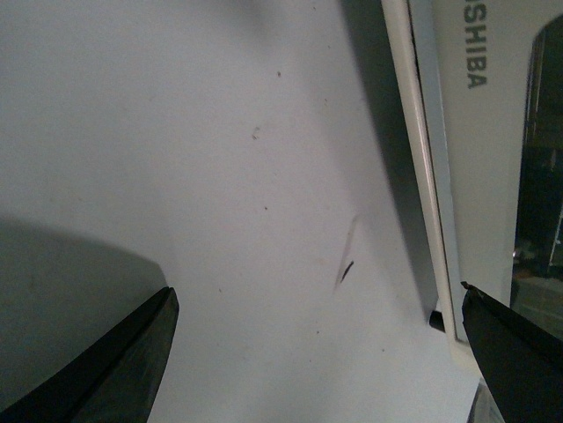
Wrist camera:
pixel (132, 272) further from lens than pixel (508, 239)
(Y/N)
N
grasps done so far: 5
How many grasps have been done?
5 grasps
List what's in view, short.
white marked-up surface, pale Toshiba-branded item, black gripper fingers
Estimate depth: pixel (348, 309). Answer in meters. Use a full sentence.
Measured from the camera, pixel (348, 309) is 0.199 metres away.
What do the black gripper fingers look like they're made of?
They look like matte black plastic or rubber.
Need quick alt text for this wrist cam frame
Gripper over a scuffed white surface beside a Toshiba device
